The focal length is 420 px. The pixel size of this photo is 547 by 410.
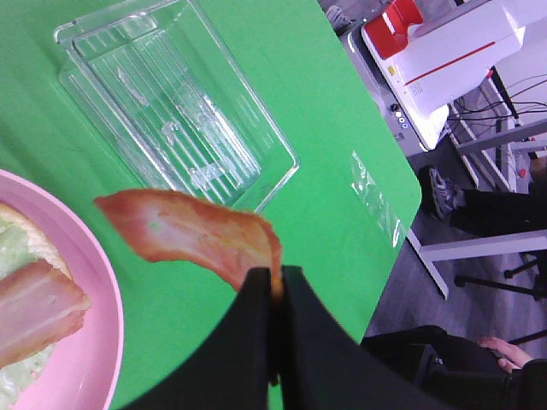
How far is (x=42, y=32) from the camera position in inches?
12.57

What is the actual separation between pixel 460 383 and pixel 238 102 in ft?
1.299

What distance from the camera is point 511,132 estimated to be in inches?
102.79

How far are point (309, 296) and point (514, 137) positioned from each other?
9.614ft

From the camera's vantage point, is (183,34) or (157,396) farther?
(183,34)

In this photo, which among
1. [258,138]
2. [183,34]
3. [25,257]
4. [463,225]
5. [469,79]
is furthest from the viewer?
[463,225]

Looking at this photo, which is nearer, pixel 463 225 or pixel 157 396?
pixel 157 396

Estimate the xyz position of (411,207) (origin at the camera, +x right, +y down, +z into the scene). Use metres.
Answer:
(0.211, 0.032, 0.638)

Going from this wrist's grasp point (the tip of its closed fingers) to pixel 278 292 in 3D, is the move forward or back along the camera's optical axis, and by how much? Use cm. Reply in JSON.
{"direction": "back", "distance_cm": 1.8}

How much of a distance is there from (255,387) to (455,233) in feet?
7.910

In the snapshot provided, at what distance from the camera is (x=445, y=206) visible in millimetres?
2109

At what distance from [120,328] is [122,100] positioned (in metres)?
0.182

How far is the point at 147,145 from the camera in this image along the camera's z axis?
310mm

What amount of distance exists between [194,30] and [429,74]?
1.454 metres

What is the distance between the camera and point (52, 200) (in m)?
0.264

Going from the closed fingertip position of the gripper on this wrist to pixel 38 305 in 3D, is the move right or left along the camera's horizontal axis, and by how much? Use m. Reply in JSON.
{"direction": "left", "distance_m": 0.135}

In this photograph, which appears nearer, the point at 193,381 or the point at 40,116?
the point at 193,381

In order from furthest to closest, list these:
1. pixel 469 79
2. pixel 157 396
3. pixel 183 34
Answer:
pixel 469 79 → pixel 183 34 → pixel 157 396

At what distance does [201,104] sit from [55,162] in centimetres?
14.7

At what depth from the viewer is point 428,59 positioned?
163.6 cm

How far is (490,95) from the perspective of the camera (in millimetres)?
3082

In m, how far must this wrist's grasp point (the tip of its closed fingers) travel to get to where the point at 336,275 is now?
0.379

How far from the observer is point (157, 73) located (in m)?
0.380

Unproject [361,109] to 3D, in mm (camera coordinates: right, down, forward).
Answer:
(128, -109, 603)

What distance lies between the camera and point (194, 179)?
1.246ft

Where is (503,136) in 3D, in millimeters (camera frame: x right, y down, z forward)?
(1433, -309, 2630)

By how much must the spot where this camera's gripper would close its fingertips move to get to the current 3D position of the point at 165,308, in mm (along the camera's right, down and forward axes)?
(-84, 65, 214)
